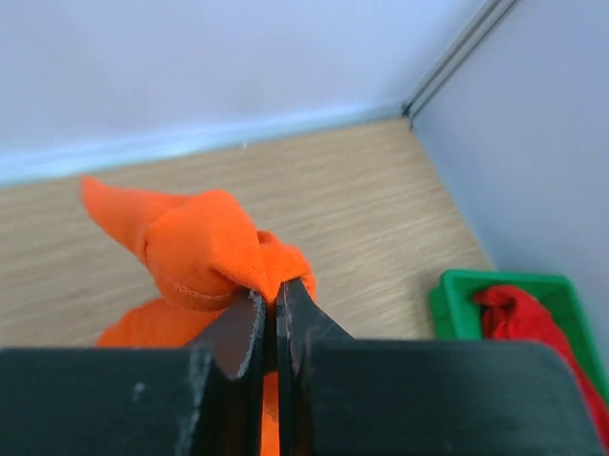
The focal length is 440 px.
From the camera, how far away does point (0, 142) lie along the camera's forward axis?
0.499m

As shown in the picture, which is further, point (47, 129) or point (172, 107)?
point (172, 107)

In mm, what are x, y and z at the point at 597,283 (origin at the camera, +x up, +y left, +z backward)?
(-83, -438, -670)

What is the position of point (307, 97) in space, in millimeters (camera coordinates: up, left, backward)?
(209, -5, -699)

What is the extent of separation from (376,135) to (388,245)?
21.7cm

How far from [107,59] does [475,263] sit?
0.617 meters

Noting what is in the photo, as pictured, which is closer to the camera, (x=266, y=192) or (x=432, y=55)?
(x=266, y=192)

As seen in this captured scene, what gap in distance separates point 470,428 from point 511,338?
2.272 ft

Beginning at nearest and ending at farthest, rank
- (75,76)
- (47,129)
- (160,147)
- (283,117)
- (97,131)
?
1. (75,76)
2. (47,129)
3. (97,131)
4. (160,147)
5. (283,117)

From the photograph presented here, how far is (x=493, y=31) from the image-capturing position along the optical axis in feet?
2.295

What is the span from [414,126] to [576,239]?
34.5 centimetres

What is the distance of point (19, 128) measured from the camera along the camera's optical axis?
1.619 feet

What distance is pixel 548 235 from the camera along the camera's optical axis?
71.4cm

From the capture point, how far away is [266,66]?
589 mm

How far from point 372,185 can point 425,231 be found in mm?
116

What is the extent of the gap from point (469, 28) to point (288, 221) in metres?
0.435

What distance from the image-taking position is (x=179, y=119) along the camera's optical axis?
1.990ft

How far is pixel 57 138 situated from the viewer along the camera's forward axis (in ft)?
1.754

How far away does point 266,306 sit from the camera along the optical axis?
115 millimetres

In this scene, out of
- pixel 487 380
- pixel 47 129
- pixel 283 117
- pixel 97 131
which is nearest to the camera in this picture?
pixel 487 380

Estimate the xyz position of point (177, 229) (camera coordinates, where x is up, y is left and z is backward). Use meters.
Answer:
(-0.001, 0.044, -0.149)

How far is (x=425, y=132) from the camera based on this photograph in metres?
0.851

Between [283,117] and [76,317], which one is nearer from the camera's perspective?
[76,317]
